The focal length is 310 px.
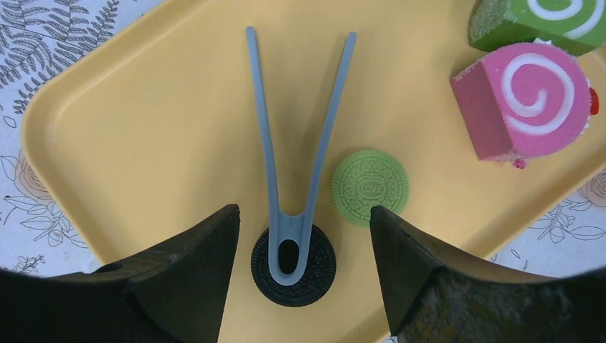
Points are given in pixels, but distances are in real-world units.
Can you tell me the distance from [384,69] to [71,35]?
0.188m

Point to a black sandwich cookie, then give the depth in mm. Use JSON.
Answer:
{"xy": [320, 270], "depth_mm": 165}

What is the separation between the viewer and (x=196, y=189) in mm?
178

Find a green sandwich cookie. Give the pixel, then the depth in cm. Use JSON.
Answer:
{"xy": [370, 187], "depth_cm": 17.1}

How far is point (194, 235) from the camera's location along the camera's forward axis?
0.103 metres

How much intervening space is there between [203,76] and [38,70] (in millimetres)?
99

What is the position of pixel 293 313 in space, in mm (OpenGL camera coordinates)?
(-7, -79, -175)

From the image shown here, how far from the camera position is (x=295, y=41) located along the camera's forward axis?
18.2 cm

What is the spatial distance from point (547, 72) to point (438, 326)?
0.144 metres

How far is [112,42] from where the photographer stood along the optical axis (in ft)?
0.553

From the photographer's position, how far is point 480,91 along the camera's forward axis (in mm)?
158

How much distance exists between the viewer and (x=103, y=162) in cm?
17.8

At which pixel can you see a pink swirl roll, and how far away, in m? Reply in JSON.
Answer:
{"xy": [525, 107], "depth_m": 0.148}

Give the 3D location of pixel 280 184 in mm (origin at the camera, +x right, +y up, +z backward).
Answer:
(-15, -6, -178)

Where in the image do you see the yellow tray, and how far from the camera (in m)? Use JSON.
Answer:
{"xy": [143, 128], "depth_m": 0.178}

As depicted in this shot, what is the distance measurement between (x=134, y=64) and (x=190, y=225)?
0.099 metres

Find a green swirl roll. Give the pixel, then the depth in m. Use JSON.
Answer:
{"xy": [543, 21], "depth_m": 0.151}

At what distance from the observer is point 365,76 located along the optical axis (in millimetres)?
182

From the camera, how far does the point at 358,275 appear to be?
17.6cm

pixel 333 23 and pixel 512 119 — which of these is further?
pixel 333 23

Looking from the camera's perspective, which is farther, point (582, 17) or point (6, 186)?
point (6, 186)
